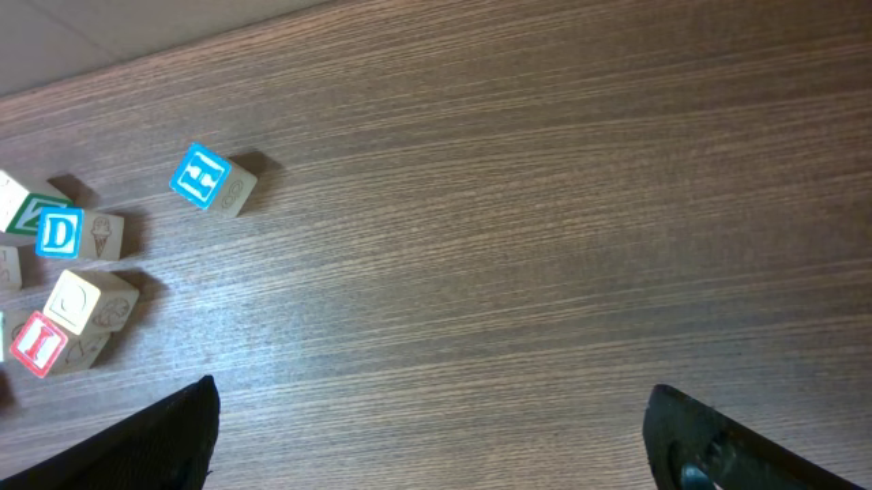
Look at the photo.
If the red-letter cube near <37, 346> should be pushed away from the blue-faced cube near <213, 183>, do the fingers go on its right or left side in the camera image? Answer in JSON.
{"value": "right"}
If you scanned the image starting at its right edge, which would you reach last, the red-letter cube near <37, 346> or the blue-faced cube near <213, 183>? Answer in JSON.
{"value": "the red-letter cube"}
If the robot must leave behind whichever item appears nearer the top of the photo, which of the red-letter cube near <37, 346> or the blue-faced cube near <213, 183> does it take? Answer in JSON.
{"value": "the red-letter cube"}
